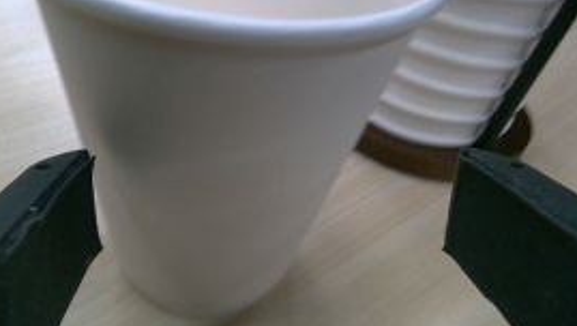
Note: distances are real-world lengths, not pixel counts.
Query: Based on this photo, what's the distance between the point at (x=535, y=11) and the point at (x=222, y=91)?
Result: 5.7 in
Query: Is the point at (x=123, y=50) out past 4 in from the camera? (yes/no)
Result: no
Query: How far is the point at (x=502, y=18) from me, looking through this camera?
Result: 6.9 in
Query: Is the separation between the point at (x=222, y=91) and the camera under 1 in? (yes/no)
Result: no
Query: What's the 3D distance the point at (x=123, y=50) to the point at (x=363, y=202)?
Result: 5.6 in
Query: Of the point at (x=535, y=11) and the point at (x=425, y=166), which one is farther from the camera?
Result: the point at (x=425, y=166)
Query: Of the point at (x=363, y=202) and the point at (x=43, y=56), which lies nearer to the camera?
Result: the point at (x=363, y=202)
